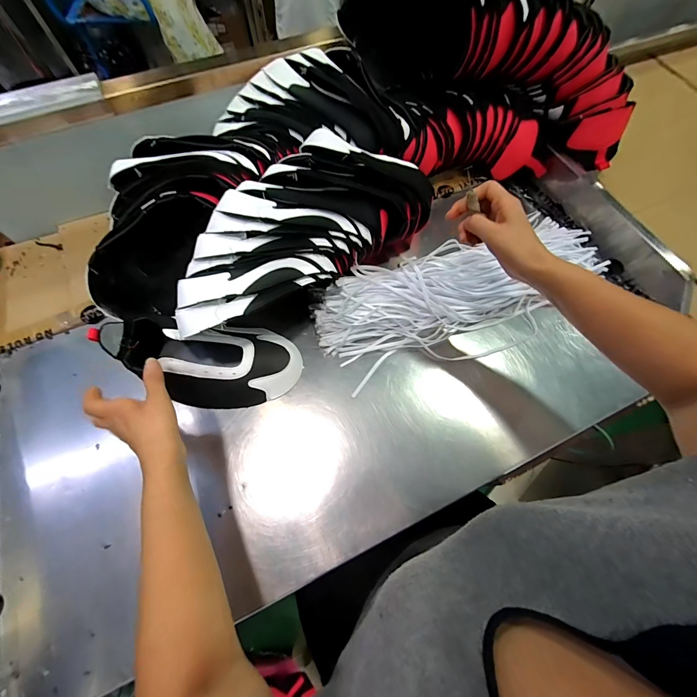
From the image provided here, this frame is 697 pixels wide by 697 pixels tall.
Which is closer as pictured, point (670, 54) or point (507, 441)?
point (507, 441)

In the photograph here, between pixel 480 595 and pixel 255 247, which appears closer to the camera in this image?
pixel 480 595

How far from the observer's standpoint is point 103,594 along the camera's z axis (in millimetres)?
385

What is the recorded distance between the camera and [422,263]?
0.539 meters

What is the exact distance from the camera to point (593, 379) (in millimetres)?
494

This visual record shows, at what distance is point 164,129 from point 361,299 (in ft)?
1.547

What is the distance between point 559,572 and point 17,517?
2.072ft

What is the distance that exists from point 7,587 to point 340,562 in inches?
16.29

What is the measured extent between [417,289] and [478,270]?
0.369 ft

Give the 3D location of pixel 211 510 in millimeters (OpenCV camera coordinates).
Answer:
(-186, 221, 430)

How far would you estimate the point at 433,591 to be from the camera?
243mm

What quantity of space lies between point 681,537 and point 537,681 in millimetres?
125

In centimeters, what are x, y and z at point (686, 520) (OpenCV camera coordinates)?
(22.2, 11.3, 20.7)

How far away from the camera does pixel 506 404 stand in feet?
1.587

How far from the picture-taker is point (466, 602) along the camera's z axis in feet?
0.753

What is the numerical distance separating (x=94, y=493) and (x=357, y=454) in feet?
1.187

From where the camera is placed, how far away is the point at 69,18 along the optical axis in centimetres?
134.7

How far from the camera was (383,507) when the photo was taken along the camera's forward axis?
17.01 inches

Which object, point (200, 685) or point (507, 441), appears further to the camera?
point (507, 441)

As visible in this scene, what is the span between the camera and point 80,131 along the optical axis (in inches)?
20.40

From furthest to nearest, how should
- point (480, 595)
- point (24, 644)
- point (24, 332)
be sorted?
1. point (24, 332)
2. point (24, 644)
3. point (480, 595)

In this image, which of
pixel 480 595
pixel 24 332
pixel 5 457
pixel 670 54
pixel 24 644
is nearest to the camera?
pixel 480 595

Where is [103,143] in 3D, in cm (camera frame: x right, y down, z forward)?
(-42.2, -35.3, 54.2)
